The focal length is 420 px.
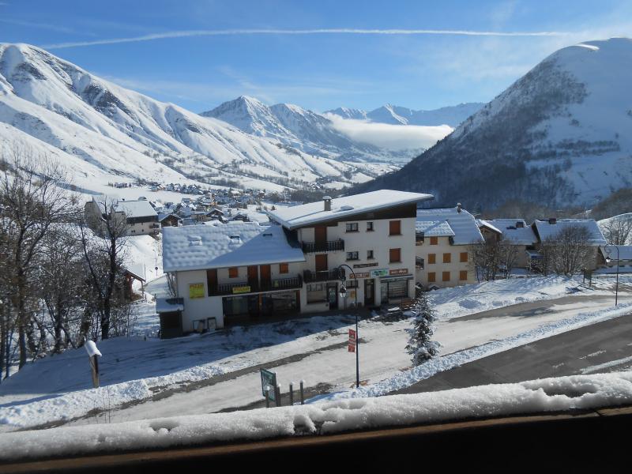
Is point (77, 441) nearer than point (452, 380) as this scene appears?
Yes

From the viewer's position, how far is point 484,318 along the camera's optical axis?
3039cm

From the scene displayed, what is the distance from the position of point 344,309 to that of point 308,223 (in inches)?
287

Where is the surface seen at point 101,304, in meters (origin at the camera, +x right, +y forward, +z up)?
(-15.49, 30.64, -4.88)

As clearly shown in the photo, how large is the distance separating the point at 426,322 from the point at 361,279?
13.5m

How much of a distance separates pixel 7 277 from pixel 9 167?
10035 millimetres

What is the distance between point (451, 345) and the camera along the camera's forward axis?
83.0 ft

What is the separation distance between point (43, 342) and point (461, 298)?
31.8 m

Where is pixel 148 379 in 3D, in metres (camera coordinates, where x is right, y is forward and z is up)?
(-8.44, 21.42, -7.20)

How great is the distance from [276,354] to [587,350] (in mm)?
16156

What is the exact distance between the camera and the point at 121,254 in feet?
200

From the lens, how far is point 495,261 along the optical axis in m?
47.1

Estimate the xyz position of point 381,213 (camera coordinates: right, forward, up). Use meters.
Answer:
(5.40, 34.72, 1.91)

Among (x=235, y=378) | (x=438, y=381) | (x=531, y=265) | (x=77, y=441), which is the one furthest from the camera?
(x=531, y=265)

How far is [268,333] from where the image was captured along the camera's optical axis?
28.3 meters

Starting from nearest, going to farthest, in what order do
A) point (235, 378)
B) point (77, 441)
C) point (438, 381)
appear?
1. point (77, 441)
2. point (438, 381)
3. point (235, 378)

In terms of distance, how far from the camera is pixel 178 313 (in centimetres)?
2816

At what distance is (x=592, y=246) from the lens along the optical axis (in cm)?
6009

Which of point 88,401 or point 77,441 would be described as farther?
point 88,401

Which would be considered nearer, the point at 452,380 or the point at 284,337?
the point at 452,380

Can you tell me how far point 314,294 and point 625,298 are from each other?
2764 cm

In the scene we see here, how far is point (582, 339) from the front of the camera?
21703mm

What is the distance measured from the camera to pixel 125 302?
116ft
